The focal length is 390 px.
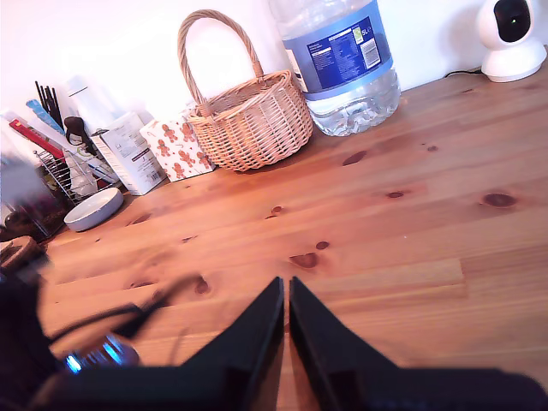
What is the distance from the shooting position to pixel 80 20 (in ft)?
2.509

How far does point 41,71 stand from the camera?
0.855 meters

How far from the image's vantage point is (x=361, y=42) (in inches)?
22.13

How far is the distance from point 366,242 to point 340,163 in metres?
0.203

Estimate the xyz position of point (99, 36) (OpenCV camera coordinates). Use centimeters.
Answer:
(-35.8, -34.1, 77.5)

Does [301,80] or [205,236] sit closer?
[205,236]

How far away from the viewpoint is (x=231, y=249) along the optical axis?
1.641ft

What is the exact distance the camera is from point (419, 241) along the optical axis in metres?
0.369

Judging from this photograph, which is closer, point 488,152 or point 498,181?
point 498,181

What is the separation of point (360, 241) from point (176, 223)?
1.141 ft

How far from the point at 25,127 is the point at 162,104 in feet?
1.074

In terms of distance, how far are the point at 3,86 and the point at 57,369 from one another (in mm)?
909

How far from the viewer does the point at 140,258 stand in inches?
23.29

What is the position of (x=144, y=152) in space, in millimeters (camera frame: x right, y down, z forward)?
(-291, -118, 835)

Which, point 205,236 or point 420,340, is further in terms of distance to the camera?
point 205,236

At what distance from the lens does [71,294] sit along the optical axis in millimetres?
587

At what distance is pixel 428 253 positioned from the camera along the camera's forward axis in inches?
13.85

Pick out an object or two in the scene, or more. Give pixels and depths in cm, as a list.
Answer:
- basket [252,120]: 61.7 cm
